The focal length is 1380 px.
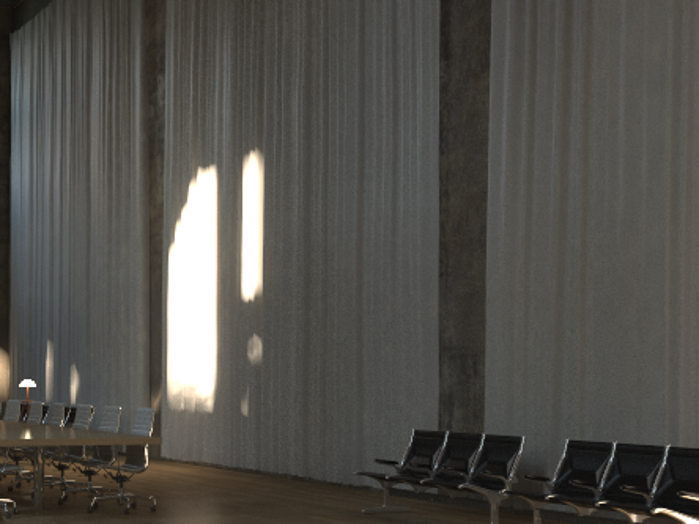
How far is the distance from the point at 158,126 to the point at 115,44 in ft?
7.26

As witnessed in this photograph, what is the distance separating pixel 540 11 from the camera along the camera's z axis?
13.7 m

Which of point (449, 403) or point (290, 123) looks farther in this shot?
point (290, 123)

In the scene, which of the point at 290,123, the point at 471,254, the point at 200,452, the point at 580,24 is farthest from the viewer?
the point at 200,452

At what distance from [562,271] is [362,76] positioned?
14.7ft

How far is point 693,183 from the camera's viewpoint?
11818 millimetres

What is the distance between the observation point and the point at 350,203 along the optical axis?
1671 centimetres

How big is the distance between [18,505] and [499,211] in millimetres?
5706

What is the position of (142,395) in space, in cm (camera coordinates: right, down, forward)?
(-339, 219, 2241)

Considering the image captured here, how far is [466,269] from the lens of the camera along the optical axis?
14824 millimetres

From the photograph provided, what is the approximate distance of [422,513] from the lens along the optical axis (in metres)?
13.6

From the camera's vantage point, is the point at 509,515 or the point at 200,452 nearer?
the point at 509,515

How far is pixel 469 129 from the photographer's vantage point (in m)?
14.9

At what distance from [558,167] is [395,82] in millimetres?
3249

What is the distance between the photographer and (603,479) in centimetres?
1122

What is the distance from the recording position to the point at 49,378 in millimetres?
26505

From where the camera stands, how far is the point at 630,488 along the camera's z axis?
34.6ft

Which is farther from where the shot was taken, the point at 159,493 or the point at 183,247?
the point at 183,247

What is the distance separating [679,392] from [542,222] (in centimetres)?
247

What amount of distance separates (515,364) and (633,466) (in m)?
2.90

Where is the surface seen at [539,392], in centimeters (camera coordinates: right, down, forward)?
(180, 126, 1335)

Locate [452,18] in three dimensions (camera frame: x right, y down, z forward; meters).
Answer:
(1.08, -2.59, 15.31)

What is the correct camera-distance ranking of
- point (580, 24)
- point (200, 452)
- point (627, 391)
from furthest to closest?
point (200, 452) > point (580, 24) > point (627, 391)
